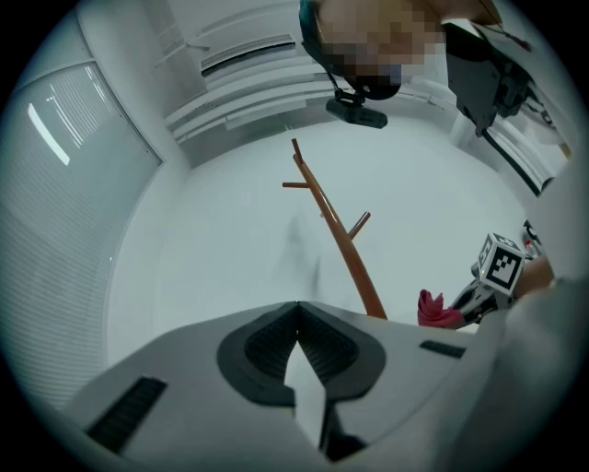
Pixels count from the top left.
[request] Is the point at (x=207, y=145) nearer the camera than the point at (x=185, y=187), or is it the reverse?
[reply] the point at (x=185, y=187)
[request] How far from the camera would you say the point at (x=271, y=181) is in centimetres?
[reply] 75.6 cm
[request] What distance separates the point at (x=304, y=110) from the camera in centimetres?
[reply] 122.9 cm
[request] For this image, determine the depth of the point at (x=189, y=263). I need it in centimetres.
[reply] 59.6 cm
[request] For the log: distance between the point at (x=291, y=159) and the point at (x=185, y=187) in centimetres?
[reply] 89.0 cm
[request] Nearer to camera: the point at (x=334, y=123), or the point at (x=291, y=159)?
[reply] the point at (x=291, y=159)
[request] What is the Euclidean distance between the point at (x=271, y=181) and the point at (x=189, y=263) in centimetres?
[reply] 62.1 cm
